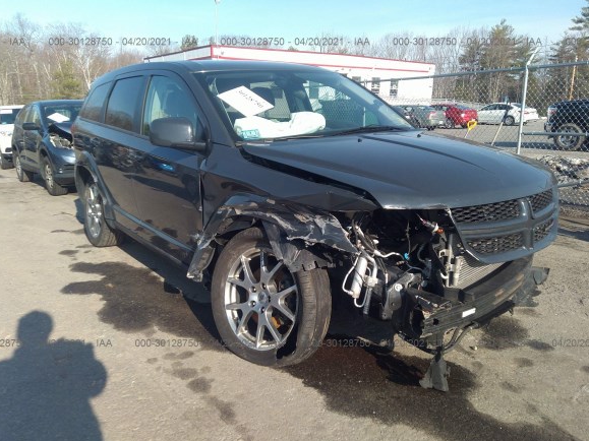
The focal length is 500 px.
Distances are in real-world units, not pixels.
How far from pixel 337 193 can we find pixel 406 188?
0.36 m

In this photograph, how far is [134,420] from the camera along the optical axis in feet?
9.09

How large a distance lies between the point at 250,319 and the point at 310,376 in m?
0.60

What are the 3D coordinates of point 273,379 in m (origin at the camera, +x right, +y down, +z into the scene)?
(-0.13, 1.01, 3.14)

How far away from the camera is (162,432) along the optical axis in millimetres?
2669

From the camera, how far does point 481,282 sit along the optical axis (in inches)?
115

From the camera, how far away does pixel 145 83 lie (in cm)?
444

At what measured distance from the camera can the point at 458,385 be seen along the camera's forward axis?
3.05m

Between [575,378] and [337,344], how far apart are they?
1533 mm

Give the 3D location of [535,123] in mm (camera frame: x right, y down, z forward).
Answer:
(4501, -1814, 9203)

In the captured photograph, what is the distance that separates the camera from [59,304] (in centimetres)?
439

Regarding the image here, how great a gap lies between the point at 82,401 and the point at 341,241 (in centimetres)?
182

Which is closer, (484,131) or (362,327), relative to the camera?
(362,327)

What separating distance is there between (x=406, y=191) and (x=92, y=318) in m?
2.90

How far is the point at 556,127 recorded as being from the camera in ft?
29.5

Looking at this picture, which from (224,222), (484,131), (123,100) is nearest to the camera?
(224,222)

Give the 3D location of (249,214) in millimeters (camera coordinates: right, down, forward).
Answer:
(-274, -34, 3040)

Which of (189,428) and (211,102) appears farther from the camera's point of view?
(211,102)

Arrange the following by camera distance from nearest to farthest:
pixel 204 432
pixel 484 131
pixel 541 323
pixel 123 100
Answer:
1. pixel 204 432
2. pixel 541 323
3. pixel 123 100
4. pixel 484 131

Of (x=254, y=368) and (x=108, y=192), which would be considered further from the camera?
(x=108, y=192)

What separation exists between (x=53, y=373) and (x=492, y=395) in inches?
109

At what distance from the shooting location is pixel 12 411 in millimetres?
2871

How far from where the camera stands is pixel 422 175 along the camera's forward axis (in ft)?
8.80
